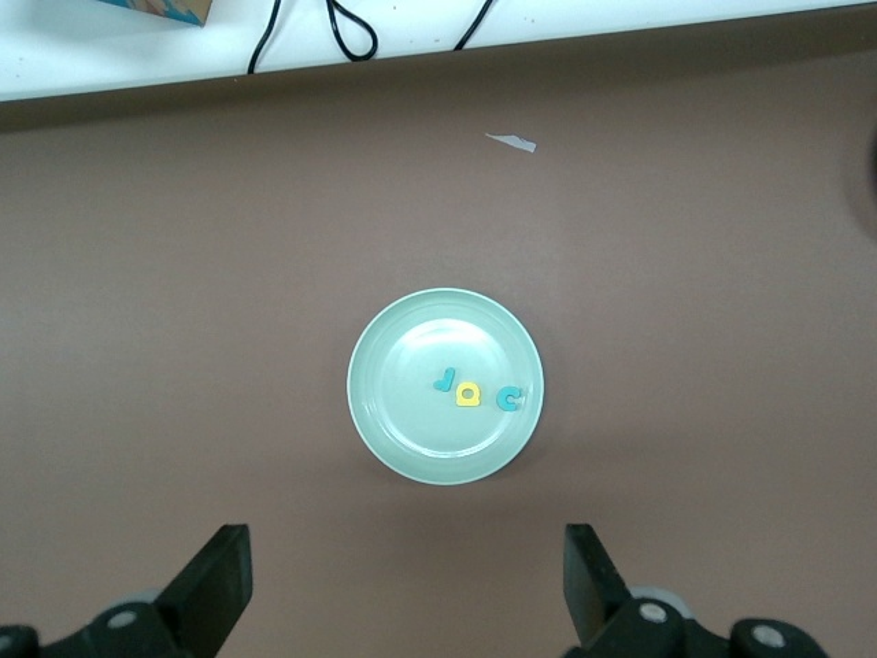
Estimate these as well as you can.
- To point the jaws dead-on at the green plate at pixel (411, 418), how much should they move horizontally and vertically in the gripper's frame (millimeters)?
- 22 millimeters to the left; 58 millimeters down
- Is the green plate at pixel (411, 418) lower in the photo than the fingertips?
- No
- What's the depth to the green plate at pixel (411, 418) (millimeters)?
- Roughly 550 millimeters
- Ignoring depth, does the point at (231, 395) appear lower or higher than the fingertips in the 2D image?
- Higher
